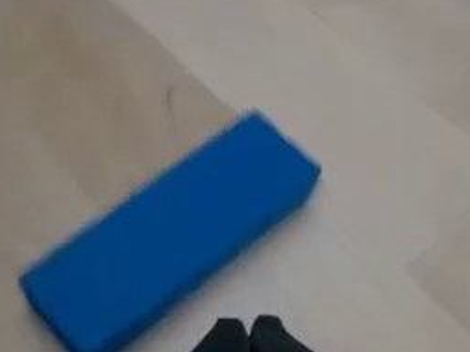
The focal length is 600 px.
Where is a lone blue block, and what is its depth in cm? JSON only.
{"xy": [173, 239], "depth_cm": 13.5}
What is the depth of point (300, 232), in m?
0.153
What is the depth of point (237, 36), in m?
0.183
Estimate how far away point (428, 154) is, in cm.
16.6
